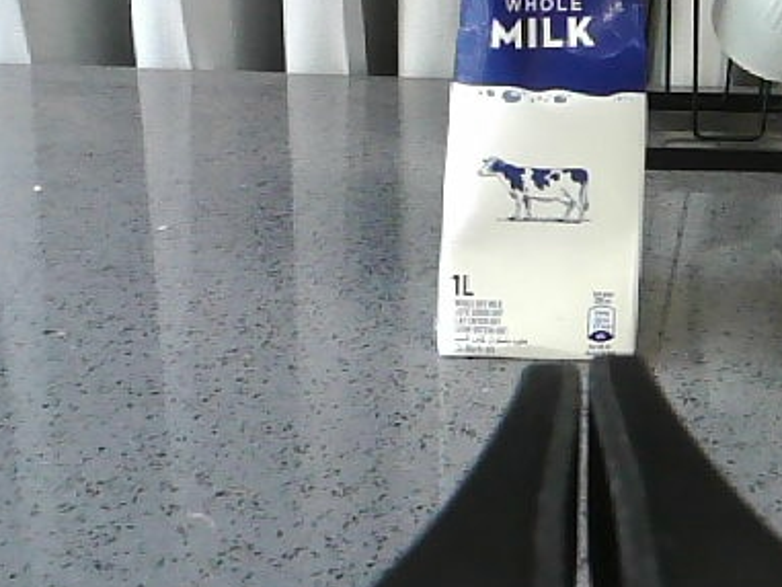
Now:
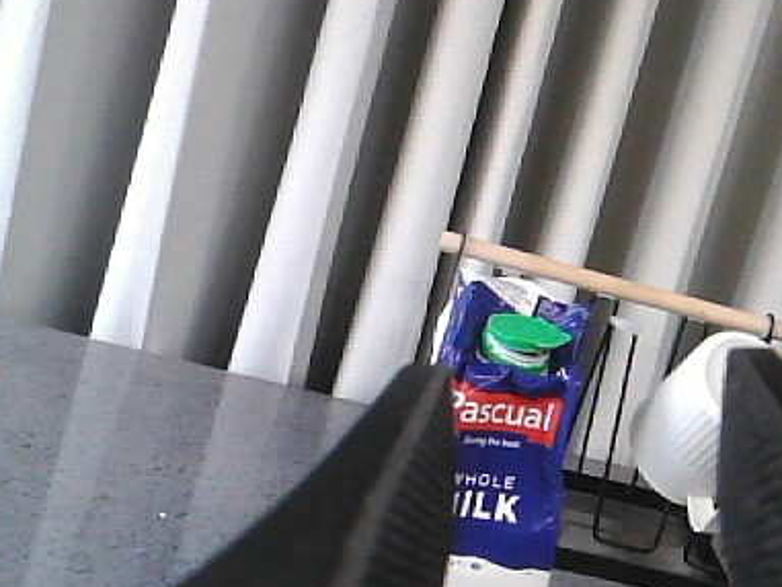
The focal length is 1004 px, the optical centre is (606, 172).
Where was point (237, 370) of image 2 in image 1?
[294, 71]
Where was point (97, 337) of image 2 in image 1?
[143, 66]
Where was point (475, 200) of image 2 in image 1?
out of view
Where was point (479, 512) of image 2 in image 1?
[549, 40]
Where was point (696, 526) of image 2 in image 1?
out of view
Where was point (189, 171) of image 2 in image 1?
out of view
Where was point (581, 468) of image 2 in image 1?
[671, 89]
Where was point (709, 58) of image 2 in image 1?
out of view
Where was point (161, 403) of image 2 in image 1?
[222, 105]
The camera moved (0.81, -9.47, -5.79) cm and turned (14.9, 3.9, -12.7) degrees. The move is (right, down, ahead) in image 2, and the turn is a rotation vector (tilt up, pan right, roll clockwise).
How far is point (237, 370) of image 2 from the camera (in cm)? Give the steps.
In image 1: (294, 71)
Lens distortion: small
Without the rotation = (294, 71) rotated by (-14.9, -3.9, 12.7) degrees = (220, 256)
Parallax in y = 256 - 370 = -114 px
Pixels from centre = 256 - 172 = 84 px
Depth = (focal length · move down - pixels from centre · move ahead) / parallax = (1004 · (-9.47) - 84 · (-5.79)) / (-114) = (-9507.88 - (-486.36)) / (-114) = -9021.52 / (-114) = 79.1 cm
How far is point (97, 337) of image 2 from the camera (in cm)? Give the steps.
In image 1: (143, 66)
Lens distortion: small
Without the rotation = (143, 66) rotated by (-14.9, -3.9, 12.7) degrees = (68, 217)
Parallax in y = 217 - 337 = -120 px
Pixels from centre = 217 - 172 = 45 px
Depth = (focal length · move down - pixels from centre · move ahead) / parallax = (1004 · (-9.47) - 45 · (-5.79)) / (-120) = (-9507.88 - (-260.55)) / (-120) = -9247.33 / (-120) = 77.1 cm
